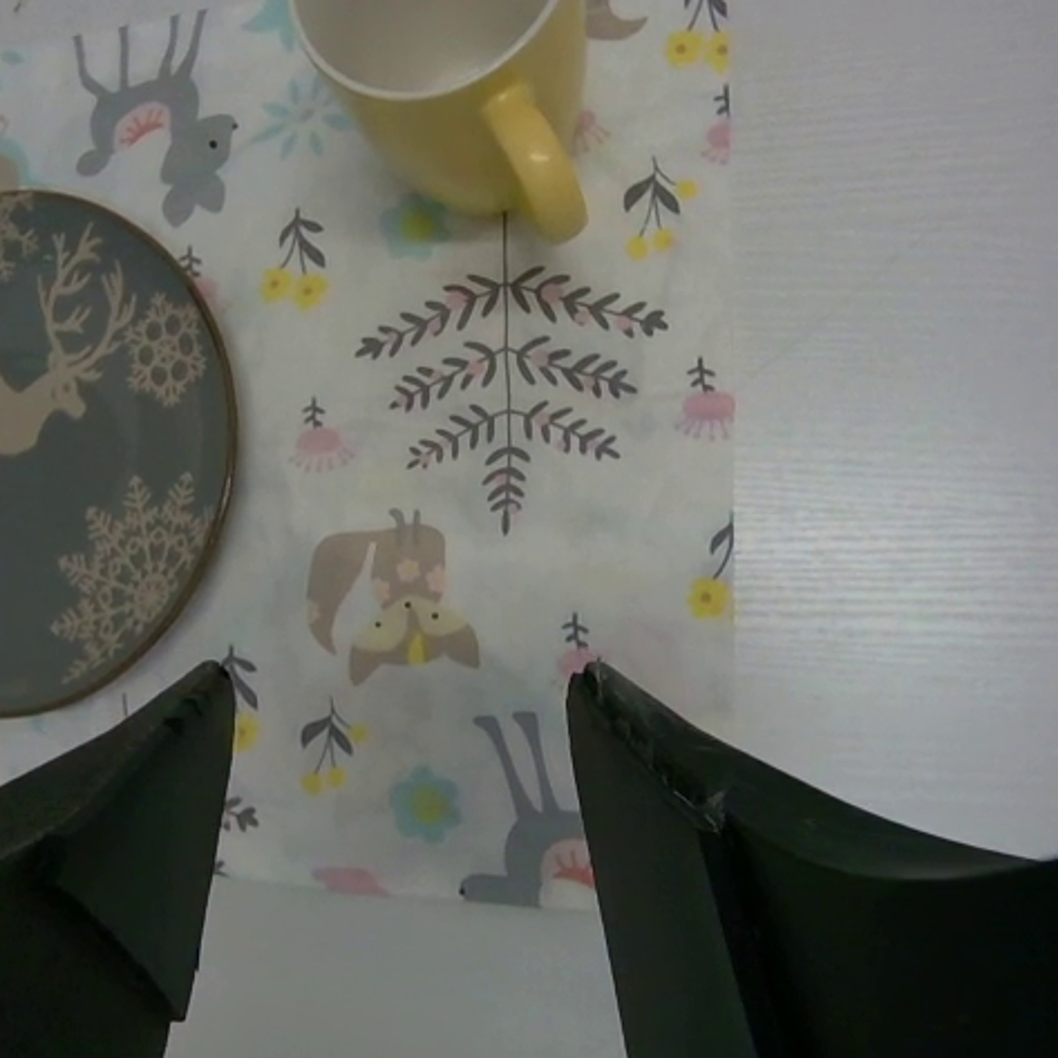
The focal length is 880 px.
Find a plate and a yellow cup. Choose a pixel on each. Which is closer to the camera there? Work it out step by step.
Plate: at (10, 459), depth ~ 36.4 cm
Yellow cup: at (461, 88), depth ~ 22.7 cm
Depths: 22.7 < 36.4
Answer: yellow cup
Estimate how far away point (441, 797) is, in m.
0.317
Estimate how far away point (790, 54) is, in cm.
30.0
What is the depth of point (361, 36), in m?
0.271
